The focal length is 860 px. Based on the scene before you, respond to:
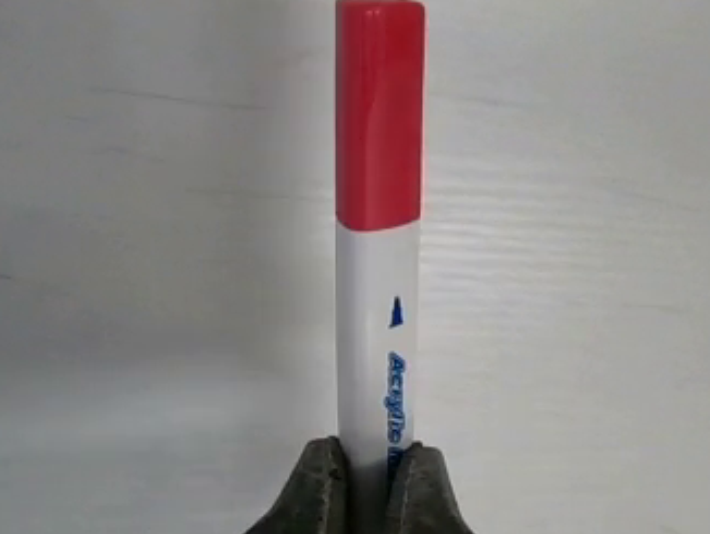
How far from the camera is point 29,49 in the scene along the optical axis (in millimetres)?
150

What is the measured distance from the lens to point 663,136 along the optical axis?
18.0 centimetres

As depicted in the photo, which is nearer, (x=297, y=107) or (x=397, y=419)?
(x=397, y=419)

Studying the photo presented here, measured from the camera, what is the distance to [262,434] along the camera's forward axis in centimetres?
18.5

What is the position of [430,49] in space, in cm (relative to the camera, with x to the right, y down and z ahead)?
(1.4, -4.0, 16.4)

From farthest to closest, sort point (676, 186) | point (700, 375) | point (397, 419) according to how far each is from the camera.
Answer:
point (700, 375), point (676, 186), point (397, 419)

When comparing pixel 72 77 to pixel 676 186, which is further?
pixel 676 186

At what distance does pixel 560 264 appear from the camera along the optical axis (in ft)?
0.610

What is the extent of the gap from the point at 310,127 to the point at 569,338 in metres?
0.077

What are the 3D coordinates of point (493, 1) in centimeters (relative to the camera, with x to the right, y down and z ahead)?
(2.6, -4.9, 16.3)

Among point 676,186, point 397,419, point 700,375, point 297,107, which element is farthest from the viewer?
point 700,375

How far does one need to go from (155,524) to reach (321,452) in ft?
0.232

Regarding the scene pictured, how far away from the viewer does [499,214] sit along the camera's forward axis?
17.8 cm

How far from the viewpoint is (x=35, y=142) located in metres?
0.155

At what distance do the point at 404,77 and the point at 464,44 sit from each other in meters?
0.051

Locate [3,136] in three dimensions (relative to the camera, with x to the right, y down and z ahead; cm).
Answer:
(-6.0, -2.2, 15.4)

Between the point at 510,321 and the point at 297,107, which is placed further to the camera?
the point at 510,321

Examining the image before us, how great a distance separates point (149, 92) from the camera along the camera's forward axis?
0.513ft

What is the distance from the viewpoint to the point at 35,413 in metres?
0.172

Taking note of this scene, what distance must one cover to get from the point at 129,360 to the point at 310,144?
0.182 ft

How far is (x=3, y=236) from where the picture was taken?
15.9 cm

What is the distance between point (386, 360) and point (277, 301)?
0.050 meters

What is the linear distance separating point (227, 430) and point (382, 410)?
61 mm
